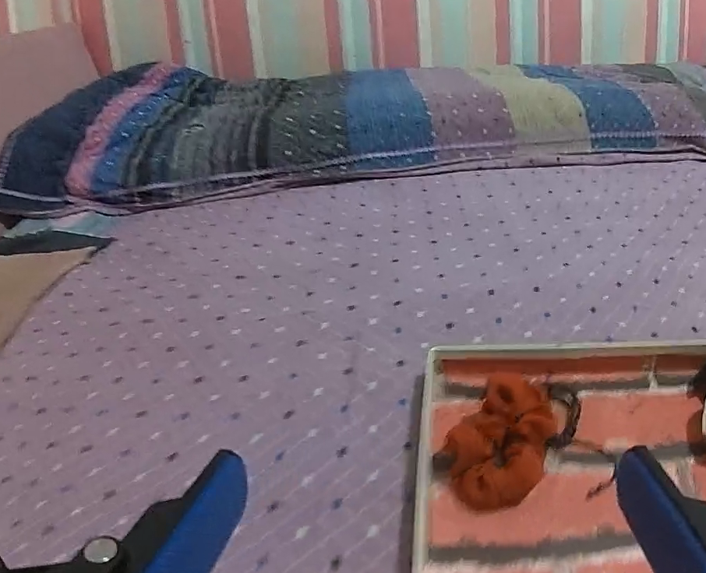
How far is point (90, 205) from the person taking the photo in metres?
0.981

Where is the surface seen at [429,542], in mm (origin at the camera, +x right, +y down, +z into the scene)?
(48, 174, 291)

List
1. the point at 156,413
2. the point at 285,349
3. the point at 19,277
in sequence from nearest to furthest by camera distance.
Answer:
the point at 156,413, the point at 285,349, the point at 19,277

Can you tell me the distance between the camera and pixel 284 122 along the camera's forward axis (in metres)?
0.956

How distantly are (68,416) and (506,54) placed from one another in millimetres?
1489

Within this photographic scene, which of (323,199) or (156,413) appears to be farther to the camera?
(323,199)

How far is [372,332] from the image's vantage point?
1.665 ft

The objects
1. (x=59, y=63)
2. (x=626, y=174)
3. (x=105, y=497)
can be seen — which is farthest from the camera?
(x=59, y=63)

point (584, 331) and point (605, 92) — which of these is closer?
point (584, 331)

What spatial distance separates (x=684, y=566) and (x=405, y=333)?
43.3 centimetres

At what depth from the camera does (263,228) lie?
2.573 feet

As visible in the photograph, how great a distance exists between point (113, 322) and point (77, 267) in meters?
0.260

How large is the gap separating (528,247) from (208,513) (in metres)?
0.587

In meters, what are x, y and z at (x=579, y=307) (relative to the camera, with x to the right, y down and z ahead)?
(0.246, 0.021, 0.483)

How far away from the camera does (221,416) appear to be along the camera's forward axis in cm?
43.3

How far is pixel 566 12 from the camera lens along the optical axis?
1.251 metres

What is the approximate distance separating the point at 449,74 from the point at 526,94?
33.2 centimetres

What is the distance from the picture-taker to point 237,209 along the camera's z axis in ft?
2.884

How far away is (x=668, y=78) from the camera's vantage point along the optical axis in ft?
3.358

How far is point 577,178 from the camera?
31.85 inches

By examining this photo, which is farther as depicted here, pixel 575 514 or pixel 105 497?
pixel 105 497

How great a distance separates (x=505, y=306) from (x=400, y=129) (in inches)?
20.41

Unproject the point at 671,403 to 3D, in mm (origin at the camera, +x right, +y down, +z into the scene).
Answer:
(278, 102, 346)
